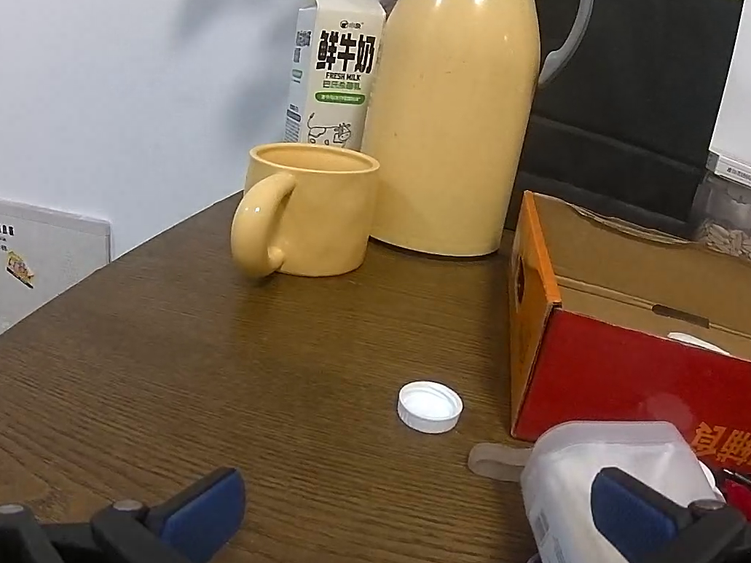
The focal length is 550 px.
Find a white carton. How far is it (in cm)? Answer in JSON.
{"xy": [339, 28], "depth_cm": 46.3}
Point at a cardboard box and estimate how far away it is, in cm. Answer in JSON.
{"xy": [598, 290], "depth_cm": 44.6}
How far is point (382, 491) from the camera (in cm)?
21.5
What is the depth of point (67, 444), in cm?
19.5
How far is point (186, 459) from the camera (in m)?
0.207
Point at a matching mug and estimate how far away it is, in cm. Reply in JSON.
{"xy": [303, 218], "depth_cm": 35.2}
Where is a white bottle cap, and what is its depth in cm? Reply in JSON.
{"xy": [428, 406], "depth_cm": 25.4}
